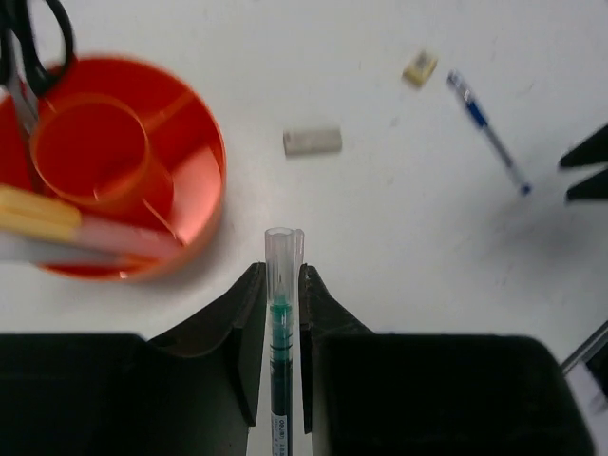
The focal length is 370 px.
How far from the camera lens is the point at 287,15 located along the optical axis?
37.7 centimetres

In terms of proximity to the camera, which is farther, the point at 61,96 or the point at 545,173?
the point at 545,173

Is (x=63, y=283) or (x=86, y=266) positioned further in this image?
(x=63, y=283)

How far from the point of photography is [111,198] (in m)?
0.221

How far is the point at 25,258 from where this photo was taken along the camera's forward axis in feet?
0.694

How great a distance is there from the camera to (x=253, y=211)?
341mm

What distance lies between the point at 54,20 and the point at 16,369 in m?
0.415

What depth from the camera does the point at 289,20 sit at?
0.377 metres

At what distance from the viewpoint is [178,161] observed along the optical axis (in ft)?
1.016

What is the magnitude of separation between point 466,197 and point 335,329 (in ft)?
1.129

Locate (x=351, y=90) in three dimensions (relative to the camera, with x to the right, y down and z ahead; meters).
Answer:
(0.056, -0.142, 0.376)

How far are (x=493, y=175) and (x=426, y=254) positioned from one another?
11.7cm

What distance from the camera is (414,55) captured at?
0.395 metres

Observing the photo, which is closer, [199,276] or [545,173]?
[199,276]

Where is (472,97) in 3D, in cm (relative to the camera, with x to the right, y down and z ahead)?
(18.8, -14.4, 39.6)

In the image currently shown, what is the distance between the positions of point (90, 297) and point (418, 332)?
29.1 cm

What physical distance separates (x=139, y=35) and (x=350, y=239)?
0.906ft

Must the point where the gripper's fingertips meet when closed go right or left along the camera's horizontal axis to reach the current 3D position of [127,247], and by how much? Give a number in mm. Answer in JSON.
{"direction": "left", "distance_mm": 105}

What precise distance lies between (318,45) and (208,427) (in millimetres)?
388

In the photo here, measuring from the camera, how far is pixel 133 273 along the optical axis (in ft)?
0.754

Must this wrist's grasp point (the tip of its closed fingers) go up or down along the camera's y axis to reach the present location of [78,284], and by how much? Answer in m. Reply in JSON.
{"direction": "down", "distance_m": 0.027}

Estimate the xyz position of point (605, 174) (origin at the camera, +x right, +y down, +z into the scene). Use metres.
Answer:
(0.180, -0.033, 0.215)

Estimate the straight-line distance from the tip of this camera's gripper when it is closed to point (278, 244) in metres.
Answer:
0.013

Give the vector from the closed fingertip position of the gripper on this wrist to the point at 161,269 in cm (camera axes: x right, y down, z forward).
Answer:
(-8.3, 0.8, 9.2)

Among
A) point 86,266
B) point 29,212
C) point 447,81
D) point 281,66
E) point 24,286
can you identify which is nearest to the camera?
point 29,212

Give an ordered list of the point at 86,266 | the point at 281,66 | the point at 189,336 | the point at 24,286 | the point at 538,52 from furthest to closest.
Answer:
the point at 538,52
the point at 281,66
the point at 24,286
the point at 86,266
the point at 189,336

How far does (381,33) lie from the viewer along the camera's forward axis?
392 millimetres
